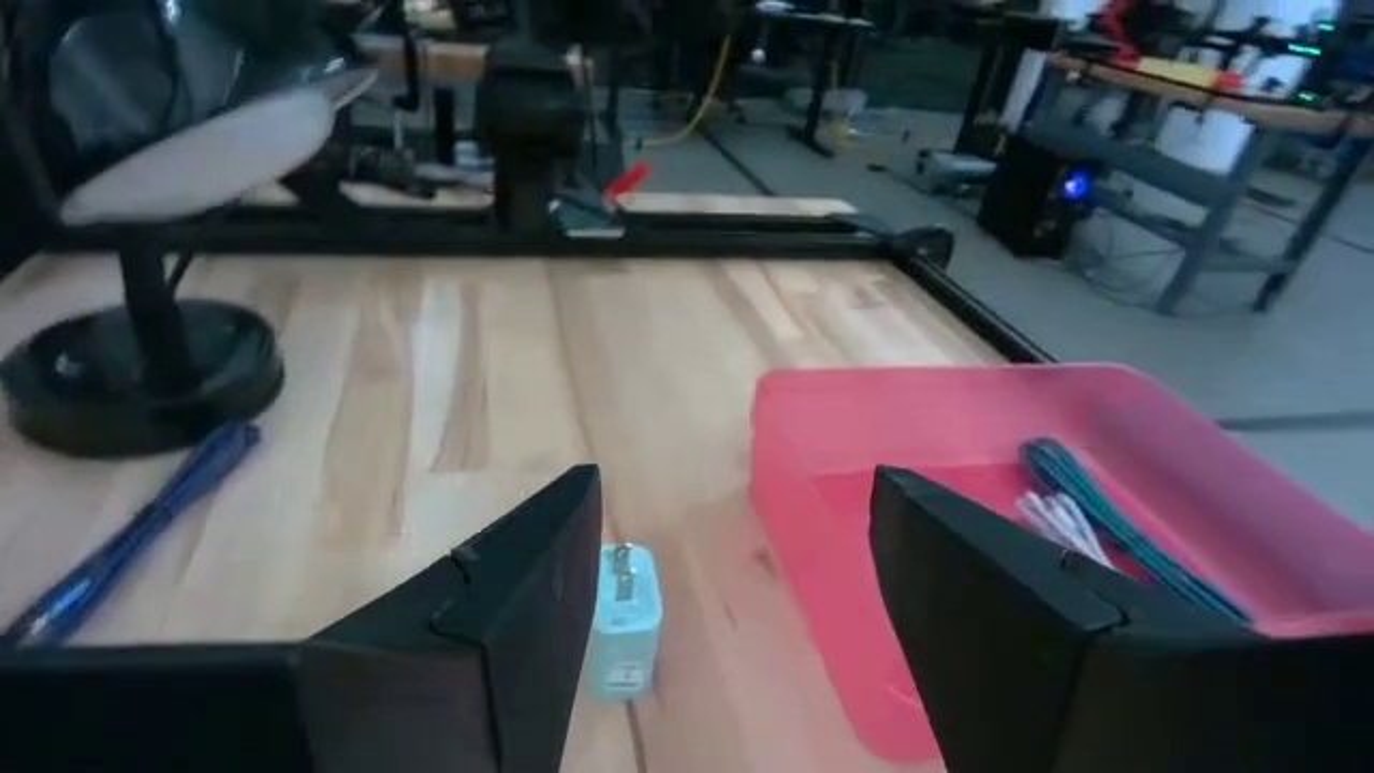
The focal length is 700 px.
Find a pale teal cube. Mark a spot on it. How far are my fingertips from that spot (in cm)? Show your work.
Where the fingertips would meet: pixel (750, 500), depth: about 10.9 cm
Pale teal cube: pixel (625, 623), depth: about 25.6 cm
Forward = object depth - fingertip depth = 25.6 - 10.9 = 14.7 cm
Right of the fingertips: about -3.1 cm
Down from the fingertips: about 7.1 cm
Straight-line distance = sqrt(forward^2 + right^2 + down^2) = sqrt(14.7^2 + (-3.1)^2 + 7.1^2) = 16.6 cm
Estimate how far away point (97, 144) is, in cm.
23.2
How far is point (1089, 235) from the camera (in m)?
3.31
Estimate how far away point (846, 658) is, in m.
0.28
